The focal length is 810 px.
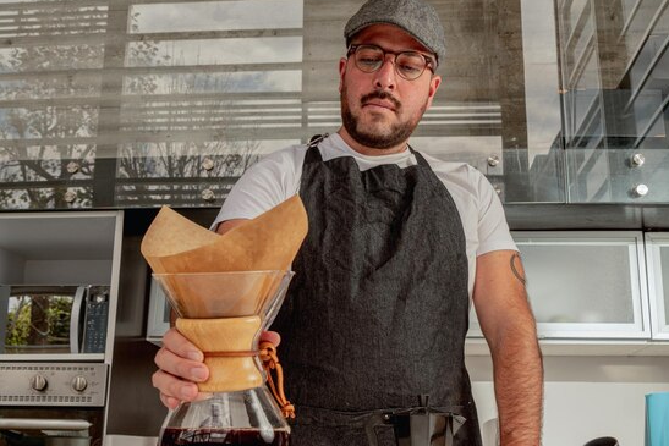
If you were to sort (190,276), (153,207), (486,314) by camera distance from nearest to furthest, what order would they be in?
1. (190,276)
2. (486,314)
3. (153,207)

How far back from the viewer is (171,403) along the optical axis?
675 mm

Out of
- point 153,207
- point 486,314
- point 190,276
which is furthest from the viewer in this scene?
point 153,207

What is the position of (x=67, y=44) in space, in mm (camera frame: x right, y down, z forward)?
(-931, -623, 2838)

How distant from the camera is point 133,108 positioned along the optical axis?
9.12 feet

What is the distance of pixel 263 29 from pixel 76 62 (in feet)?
2.16

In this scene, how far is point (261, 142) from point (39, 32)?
892 millimetres

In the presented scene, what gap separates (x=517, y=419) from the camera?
1.26 m

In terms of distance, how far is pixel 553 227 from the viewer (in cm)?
277

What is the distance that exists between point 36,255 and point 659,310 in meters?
2.29

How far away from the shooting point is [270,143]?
2.73 meters

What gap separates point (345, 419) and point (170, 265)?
2.32 ft

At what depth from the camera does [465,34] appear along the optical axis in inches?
108

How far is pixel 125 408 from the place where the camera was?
270 cm

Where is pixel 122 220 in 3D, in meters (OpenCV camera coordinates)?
(-0.71, -0.01, 2.71)

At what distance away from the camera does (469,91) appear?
8.86 ft

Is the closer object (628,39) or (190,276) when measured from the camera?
(190,276)

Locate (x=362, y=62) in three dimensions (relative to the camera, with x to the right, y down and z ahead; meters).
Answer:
(0.05, -0.28, 1.43)

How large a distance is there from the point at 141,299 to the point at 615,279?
1.63 metres

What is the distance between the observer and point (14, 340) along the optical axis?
2696 millimetres

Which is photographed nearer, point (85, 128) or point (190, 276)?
point (190, 276)

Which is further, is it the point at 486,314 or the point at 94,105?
the point at 94,105

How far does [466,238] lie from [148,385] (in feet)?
5.87
